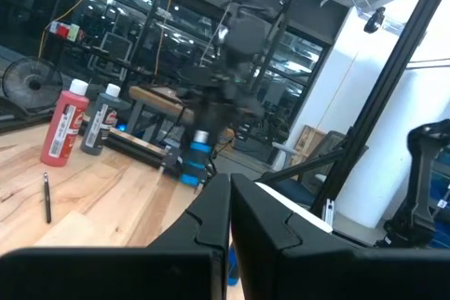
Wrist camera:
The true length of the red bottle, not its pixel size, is 16.7 cm.
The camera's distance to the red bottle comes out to 53.5 cm.
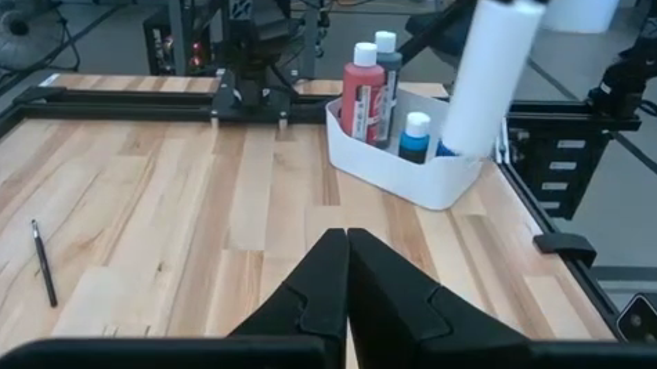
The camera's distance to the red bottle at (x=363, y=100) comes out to 55.2 cm.
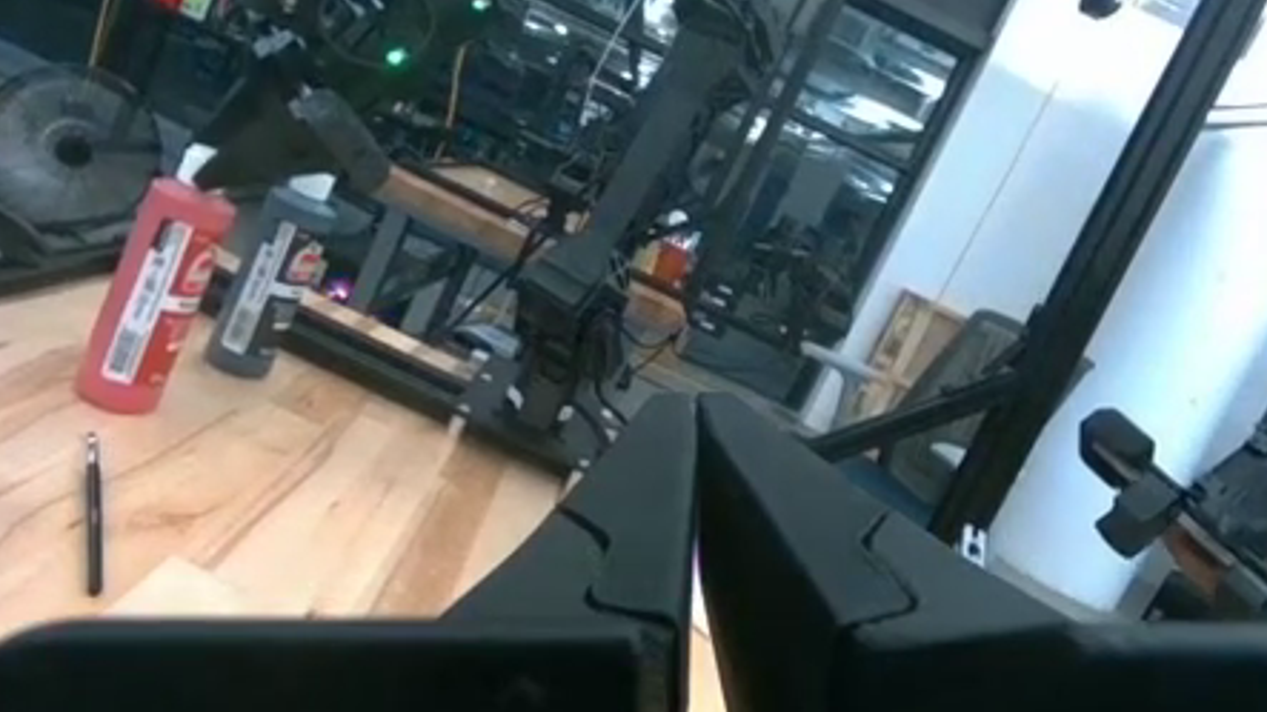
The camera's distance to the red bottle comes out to 53.3 cm.
